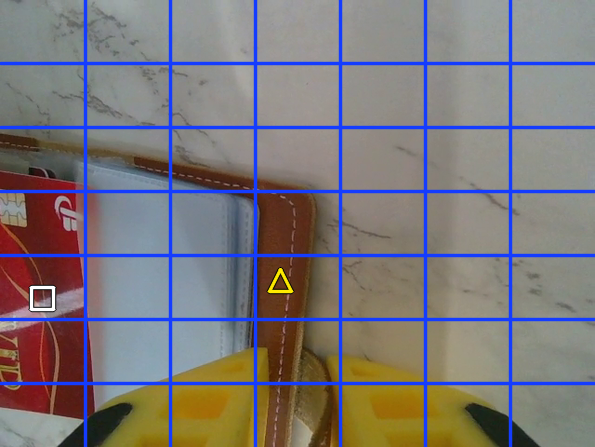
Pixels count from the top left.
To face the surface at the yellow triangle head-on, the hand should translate 0.5 centimeters left and 2.4 centimeters up.
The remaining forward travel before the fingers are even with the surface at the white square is 2.7 centimeters.
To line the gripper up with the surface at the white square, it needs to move 8.4 centimeters left.
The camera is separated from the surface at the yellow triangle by 8.6 centimeters.
